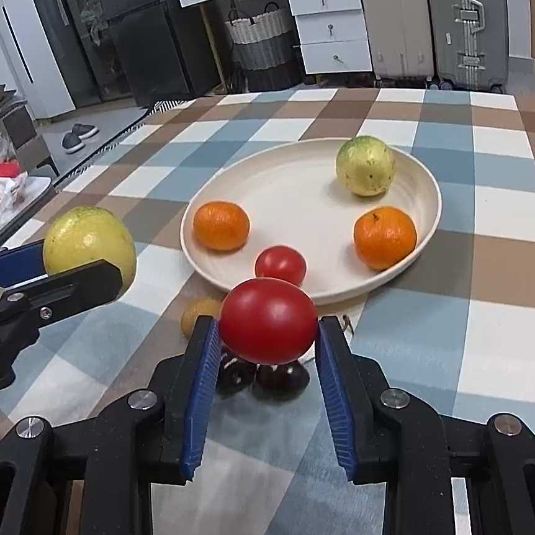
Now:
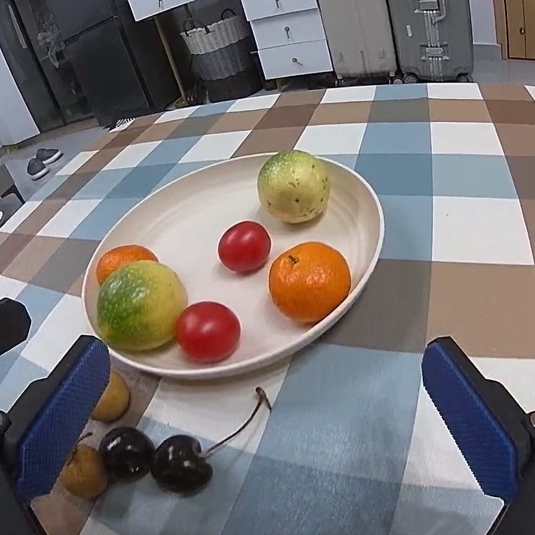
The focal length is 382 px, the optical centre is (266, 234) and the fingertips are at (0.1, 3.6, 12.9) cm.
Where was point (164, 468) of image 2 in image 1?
[265, 375]
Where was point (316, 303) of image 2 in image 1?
[393, 251]
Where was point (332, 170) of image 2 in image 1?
[397, 156]
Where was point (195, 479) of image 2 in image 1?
[294, 384]
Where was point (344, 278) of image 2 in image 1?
[413, 235]
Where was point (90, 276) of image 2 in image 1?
[188, 223]
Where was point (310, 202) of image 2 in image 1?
[381, 178]
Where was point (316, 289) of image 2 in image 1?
[394, 240]
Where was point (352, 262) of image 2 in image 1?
[416, 226]
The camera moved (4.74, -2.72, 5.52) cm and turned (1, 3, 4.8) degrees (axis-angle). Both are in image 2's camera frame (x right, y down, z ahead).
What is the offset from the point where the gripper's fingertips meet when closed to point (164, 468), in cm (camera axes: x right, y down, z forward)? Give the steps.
In image 1: (265, 375)
Lens distortion: too large to triangulate
Depth ≈ 15.1 cm
Right of the camera ≈ -4.8 cm
Down from the camera ≈ 11.0 cm
From the fingertips = (right, down, depth) - fingertips = (-4.8, 11.0, 15.1) - (0.1, 3.6, 12.9) = (-4.9, 7.4, 2.2) cm
Is that point where the fingertips would close? no
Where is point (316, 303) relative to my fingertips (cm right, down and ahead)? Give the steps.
In image 1: (393, 251)
Lens distortion: too large to triangulate
Depth ≈ 20.0 cm
Right of the camera = (x - centre x) · depth / focal length = (316 - 266) · 20.0 / 382 = 2.6 cm
Down from the camera = (y - centre y) · depth / focal length = (303 - 234) · 20.0 / 382 = 3.6 cm
From the fingertips = (right, down, depth) - fingertips = (2.6, 3.6, 20.0) - (0.1, 3.6, 12.9) = (2.5, 0.0, 7.1) cm
Is that point where the fingertips would close? no
